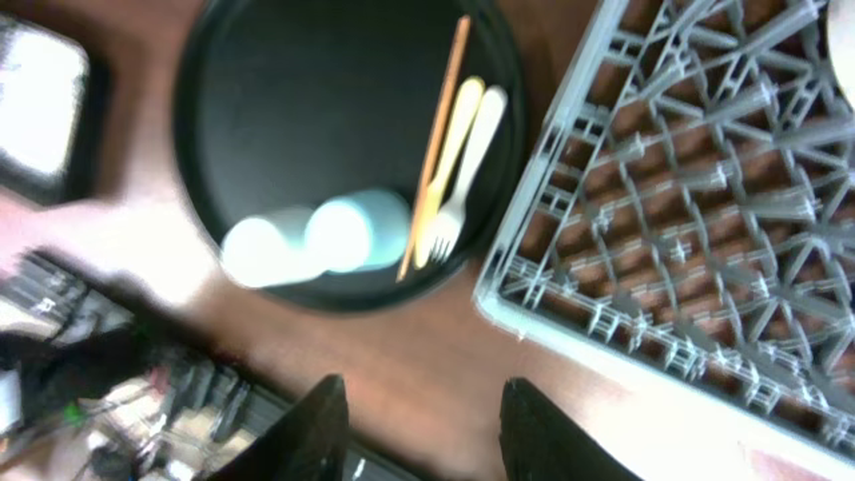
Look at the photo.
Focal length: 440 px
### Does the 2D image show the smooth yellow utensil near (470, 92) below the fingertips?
Nope.

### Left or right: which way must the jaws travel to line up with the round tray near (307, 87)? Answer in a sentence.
Relative to the end effector, the round tray near (307, 87) falls on the left.

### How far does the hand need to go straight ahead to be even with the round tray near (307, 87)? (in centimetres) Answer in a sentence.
Counting only the direction the gripper points, the round tray near (307, 87) is ahead of the jaw tips by 37.6 centimetres.

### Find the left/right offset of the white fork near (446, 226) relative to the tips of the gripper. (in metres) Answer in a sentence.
Lining my fingers up with the white fork near (446, 226) takes a sideways move of 0.019 metres to the right.

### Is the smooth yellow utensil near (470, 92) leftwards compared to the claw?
Nope.

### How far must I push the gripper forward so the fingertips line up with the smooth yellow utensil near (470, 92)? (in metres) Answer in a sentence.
The gripper's remaining advance to be level with the smooth yellow utensil near (470, 92) is 0.324 metres.

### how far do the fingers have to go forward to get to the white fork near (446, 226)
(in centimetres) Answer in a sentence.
Along the tool axis, the white fork near (446, 226) sits beyond the tool tip by 29.2 centimetres.

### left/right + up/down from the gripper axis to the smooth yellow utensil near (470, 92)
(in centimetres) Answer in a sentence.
The sideways and vertical offset from the gripper's axis to the smooth yellow utensil near (470, 92) is 3.9 centimetres to the right and 3.0 centimetres up.

